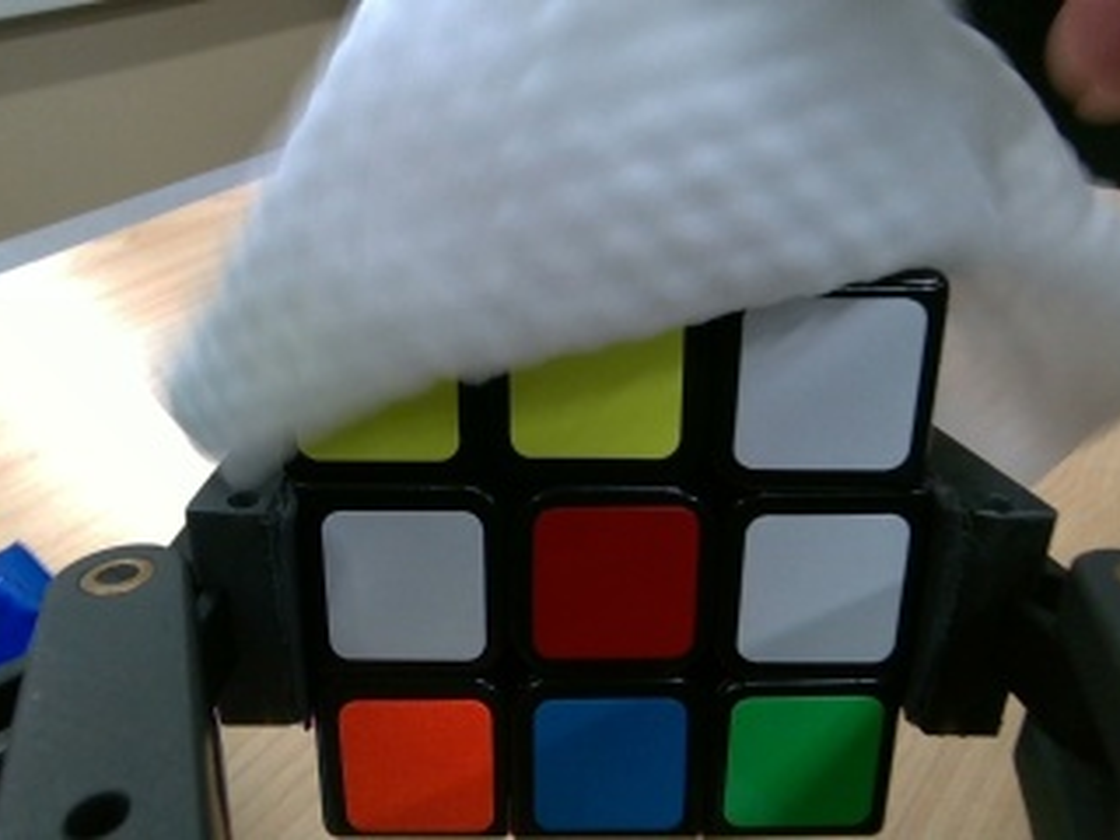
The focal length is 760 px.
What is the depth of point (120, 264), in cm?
42.7
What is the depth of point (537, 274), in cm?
8.1
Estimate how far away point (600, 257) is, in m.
0.079
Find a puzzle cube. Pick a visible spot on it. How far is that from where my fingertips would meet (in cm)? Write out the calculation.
Where the fingertips would meet: at (567, 433), depth ≈ 11.2 cm
Puzzle cube: at (614, 579), depth ≈ 7.5 cm
Ahead = object depth - fingertip depth = 7.5 - 11.2 = -3.7 cm
Right of the fingertips ≈ 0.1 cm
Down from the fingertips ≈ 1.4 cm
Straight-line distance = √(ahead² + right² + down²) = √((-3.7)² + 0.1² + 1.4²) = 4.0 cm
